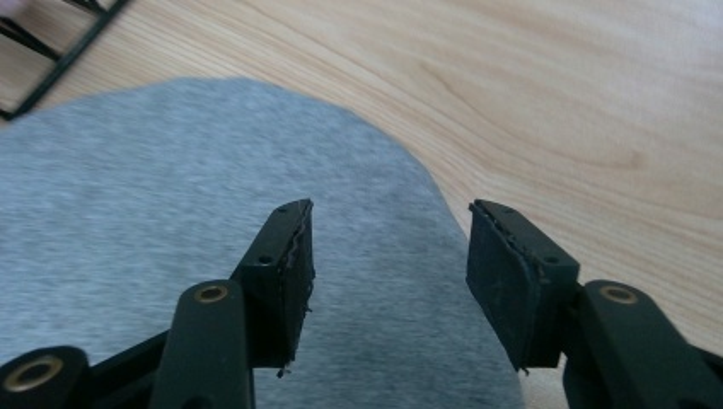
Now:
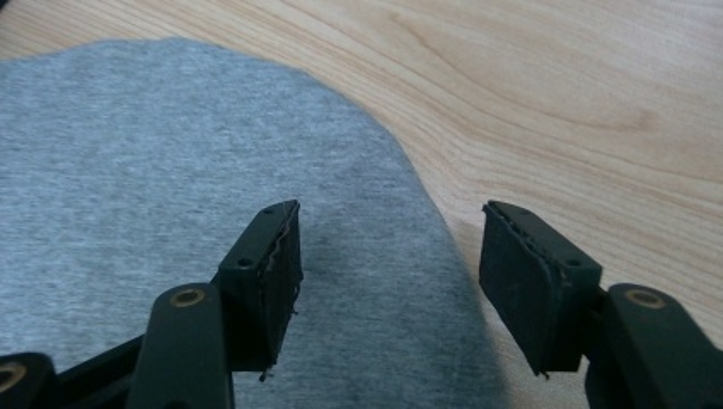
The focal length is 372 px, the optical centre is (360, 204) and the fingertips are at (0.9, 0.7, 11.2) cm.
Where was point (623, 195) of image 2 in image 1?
[618, 222]
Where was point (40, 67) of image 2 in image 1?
[126, 99]
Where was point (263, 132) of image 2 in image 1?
[315, 160]
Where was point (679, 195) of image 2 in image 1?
[665, 224]
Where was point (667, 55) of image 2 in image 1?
[655, 106]
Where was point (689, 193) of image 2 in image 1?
[674, 223]
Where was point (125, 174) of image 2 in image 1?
[196, 192]
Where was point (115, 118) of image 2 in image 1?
[187, 144]
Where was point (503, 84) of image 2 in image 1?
[517, 126]
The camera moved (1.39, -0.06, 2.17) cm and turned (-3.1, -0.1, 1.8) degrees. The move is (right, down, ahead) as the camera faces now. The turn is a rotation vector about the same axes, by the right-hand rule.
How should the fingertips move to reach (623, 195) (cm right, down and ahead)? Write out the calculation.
Match in image 1: (618, 222)
Lens distortion: small
Corrected for the turn = (618, 222) rotated by (3.1, 0.1, -1.8) degrees = (619, 194)
Shift in x = 619 − 623 = -4 px, too small to triangulate
Depth by eye ≈ 11.9 cm
Right of the camera = (x − centre x) × depth / focal length = (623 − 360) × 11.9 / 372 = 8.4 cm
Down from the camera = (y − centre y) × depth / focal length = (195 − 204) × 11.9 / 372 = -0.3 cm
From the fingertips = (right, down, depth) − fingertips = (8.4, -0.3, 11.9) − (0.9, 0.7, 11.2) = (7.5, -1.0, 0.7) cm
Between the fingers? no
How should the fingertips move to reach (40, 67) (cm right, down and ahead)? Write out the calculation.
Match in image 1: (126, 99)
Lens distortion: small
Corrected for the turn = (126, 99) rotated by (3.1, 0.1, -1.8) degrees = (120, 85)
Shift in x = 120 − 40 = 80 px
Pixels from centre = 120 − 360 = -240 px
Depth = (focal length × move right − pixels from centre × move ahead) / shift = (372 × 1.39 − (-240) × 2.17) / 80 = (517.08 − (-520.8)) / 80 = 1037.88 / 80 = 13.0 cm
Right of the camera = (x − centre x) × depth / focal length = (40 − 360) × 13.0 / 372 = -11.2 cm
Down from the camera = (y − centre y) × depth / focal length = (67 − 204) × 13.0 / 372 = -4.8 cm
From the fingertips = (right, down, depth) − fingertips = (-11.2, -4.8, 13.0) − (0.9, 0.7, 11.2) = (-12.1, -5.5, 1.8) cm
Between the fingers? no
